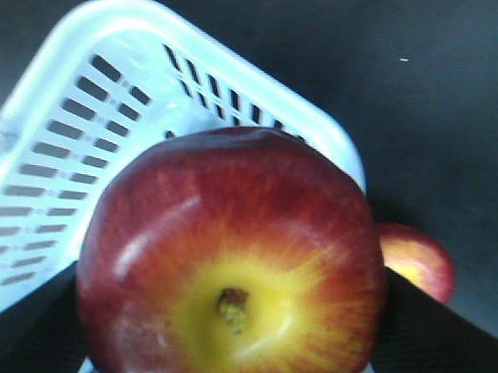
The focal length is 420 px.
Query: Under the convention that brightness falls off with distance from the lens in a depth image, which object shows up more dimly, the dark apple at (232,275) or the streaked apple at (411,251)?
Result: The streaked apple
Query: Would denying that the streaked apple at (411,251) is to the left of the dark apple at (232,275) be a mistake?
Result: No
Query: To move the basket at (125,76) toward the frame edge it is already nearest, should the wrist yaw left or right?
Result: Right
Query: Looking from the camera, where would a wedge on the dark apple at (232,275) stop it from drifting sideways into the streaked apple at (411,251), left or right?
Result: Right
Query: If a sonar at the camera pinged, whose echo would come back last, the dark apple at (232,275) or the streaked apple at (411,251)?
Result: The streaked apple
